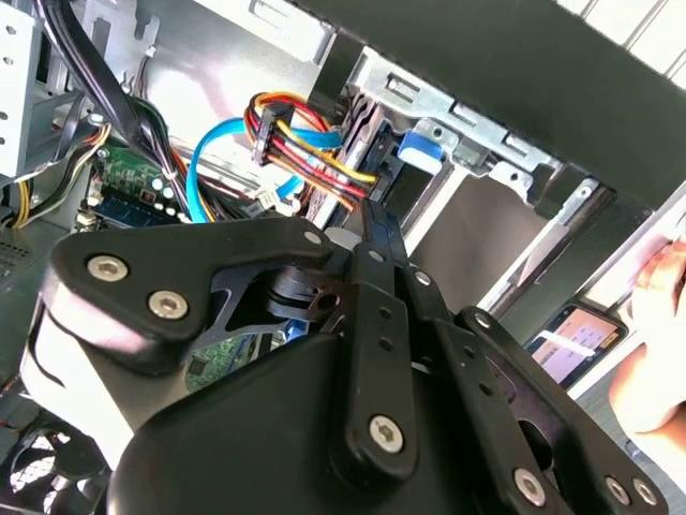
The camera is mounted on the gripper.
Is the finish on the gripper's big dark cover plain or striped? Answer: Plain
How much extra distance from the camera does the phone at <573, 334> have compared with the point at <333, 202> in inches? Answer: 8.5
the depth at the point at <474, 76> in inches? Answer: 5.2
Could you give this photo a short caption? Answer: Robot gripper reaching into an open computer
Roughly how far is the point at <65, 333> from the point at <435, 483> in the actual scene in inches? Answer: 2.6
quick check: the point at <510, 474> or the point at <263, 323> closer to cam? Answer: point at <510, 474>
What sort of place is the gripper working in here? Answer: It is working inside an open metal computer case with cables and circuit boards.
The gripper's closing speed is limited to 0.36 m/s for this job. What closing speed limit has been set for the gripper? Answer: 0.36 m/s
